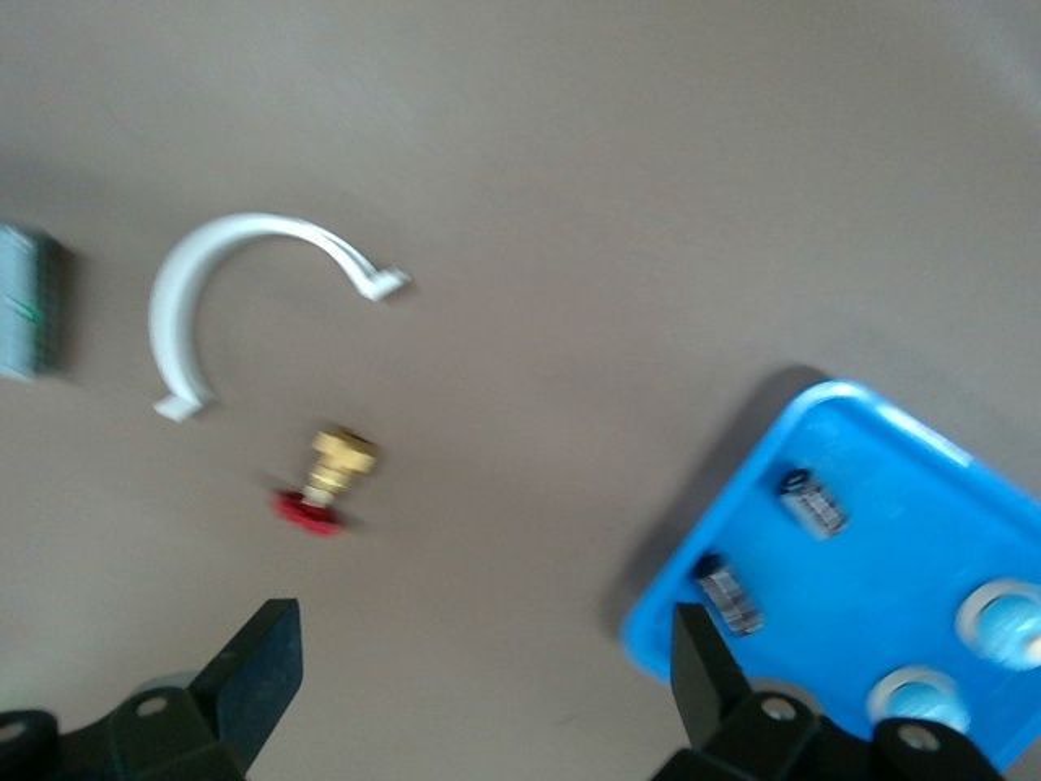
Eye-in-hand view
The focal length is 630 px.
Width of the dark banded capacitor at <804, 495> please. I need it in millimetres.
Around 30 millimeters
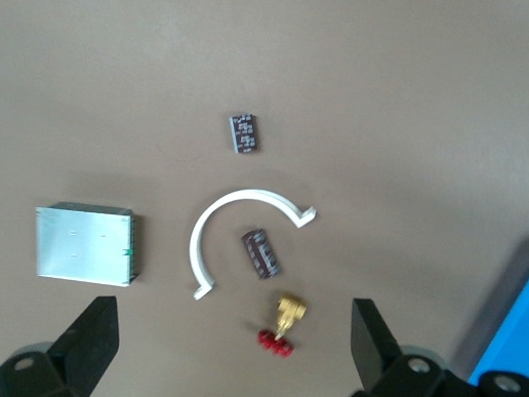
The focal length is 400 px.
Width of the silver metal box please. I need it in millimetres.
Around 135 millimeters
